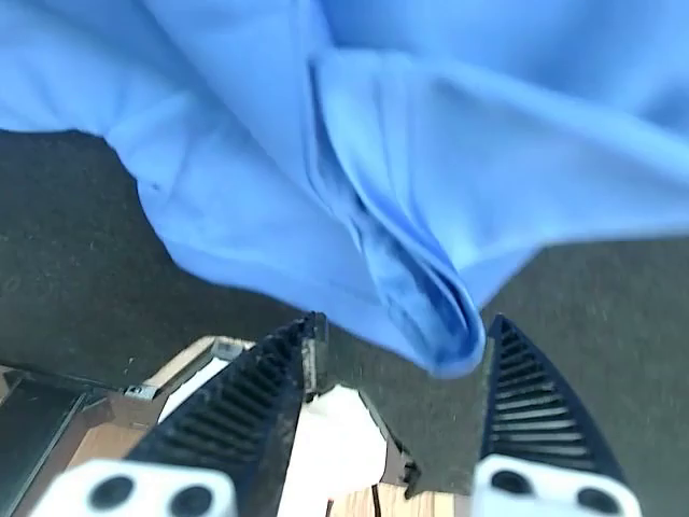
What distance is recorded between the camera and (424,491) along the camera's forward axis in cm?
27.0

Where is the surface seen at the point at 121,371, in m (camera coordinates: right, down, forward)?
(-0.113, 0.053, 0.233)

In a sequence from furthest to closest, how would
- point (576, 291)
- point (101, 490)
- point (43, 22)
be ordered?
point (576, 291), point (43, 22), point (101, 490)

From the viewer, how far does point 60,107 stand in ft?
0.470

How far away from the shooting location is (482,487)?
0.246 ft

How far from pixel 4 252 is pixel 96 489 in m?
0.159

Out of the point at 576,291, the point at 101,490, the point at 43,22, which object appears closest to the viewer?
the point at 101,490

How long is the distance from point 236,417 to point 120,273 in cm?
12.2

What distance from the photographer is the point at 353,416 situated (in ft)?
0.723

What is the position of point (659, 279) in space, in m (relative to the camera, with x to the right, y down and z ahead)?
(0.099, 0.007, 0.160)

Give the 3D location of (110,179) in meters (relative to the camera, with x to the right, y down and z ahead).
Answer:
(-0.082, -0.026, 0.162)

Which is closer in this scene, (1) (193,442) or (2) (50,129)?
(1) (193,442)

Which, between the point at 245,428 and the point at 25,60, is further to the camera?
the point at 25,60

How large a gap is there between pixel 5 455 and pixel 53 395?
0.033 m

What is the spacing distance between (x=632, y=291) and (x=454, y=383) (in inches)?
3.07

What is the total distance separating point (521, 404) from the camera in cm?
9.5

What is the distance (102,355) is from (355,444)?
0.125 meters

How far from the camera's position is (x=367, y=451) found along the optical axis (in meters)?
0.232

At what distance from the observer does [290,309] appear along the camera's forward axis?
192 mm

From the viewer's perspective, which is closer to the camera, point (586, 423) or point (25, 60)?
point (586, 423)

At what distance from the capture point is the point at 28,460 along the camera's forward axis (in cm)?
21.4

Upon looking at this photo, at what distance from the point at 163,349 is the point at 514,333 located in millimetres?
162

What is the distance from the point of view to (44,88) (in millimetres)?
141
